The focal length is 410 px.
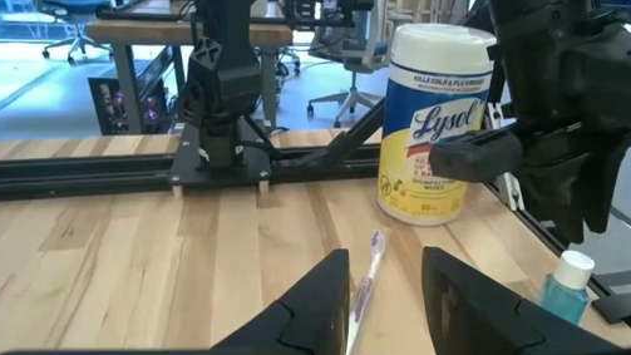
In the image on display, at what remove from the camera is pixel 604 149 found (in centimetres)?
24.6

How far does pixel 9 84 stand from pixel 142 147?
3799 mm

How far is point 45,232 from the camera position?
45.9cm

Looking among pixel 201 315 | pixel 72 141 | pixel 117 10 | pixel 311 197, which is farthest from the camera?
pixel 117 10

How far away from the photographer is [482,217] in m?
0.488

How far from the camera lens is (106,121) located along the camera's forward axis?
2321 mm

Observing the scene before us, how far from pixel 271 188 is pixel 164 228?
14.2 cm

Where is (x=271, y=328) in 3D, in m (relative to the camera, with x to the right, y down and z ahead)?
(-0.007, 0.023, 0.063)

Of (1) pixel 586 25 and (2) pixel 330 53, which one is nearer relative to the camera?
(1) pixel 586 25

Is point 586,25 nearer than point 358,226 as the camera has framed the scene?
Yes

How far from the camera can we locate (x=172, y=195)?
0.530 m

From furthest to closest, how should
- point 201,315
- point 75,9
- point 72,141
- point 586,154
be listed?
point 75,9
point 72,141
point 201,315
point 586,154

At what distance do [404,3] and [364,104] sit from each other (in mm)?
2237

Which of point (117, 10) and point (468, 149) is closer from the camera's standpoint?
point (468, 149)

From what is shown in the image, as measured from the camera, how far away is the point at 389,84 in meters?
0.438

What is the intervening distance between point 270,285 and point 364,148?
281mm

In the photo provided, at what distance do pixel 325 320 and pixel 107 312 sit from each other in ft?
1.163

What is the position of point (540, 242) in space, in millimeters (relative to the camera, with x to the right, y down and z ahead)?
(259, 75, 443)

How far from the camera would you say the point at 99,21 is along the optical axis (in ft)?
5.429

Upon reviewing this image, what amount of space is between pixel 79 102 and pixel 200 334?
137.13 inches

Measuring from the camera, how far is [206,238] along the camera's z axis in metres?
0.451

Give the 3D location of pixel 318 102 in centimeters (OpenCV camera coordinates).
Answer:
(2.7, -59.4, 324.9)

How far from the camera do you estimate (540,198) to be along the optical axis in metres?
0.261
